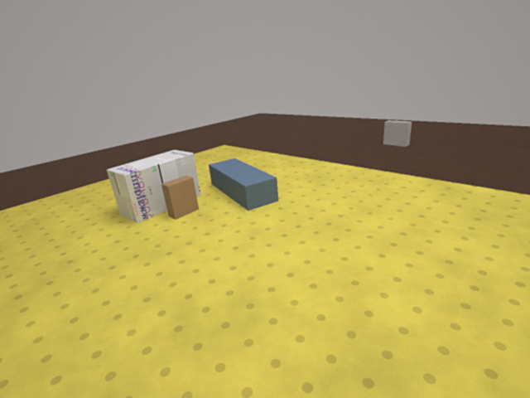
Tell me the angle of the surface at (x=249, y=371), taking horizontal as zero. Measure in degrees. 0
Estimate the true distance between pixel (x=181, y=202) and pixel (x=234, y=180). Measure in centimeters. 9.6
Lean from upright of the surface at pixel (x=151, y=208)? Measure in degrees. 0
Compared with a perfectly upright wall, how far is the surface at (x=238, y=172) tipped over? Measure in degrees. 90
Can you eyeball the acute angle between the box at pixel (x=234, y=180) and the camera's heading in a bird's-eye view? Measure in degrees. 28
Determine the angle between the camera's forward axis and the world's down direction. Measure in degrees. 67
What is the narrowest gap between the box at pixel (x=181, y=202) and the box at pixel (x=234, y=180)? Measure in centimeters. 6.4
